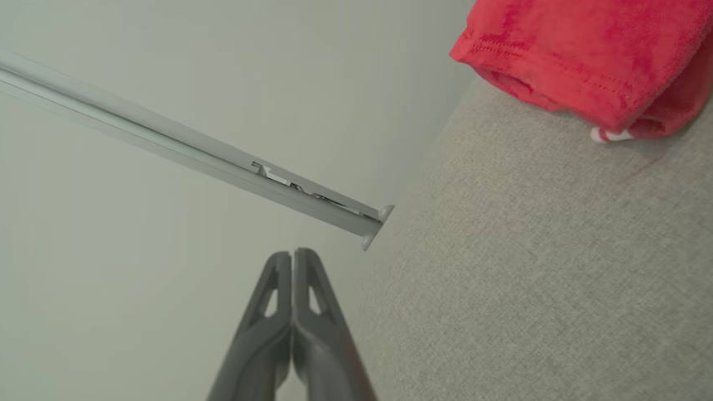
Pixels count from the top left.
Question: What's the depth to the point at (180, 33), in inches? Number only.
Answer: 24.9

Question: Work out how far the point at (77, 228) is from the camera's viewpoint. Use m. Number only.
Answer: 0.724

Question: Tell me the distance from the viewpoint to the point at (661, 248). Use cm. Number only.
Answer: 17.8

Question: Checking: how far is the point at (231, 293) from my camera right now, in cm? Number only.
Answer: 82.3

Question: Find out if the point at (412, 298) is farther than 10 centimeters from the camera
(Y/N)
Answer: Y.

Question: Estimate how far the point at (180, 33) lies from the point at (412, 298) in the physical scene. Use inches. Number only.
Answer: 22.3

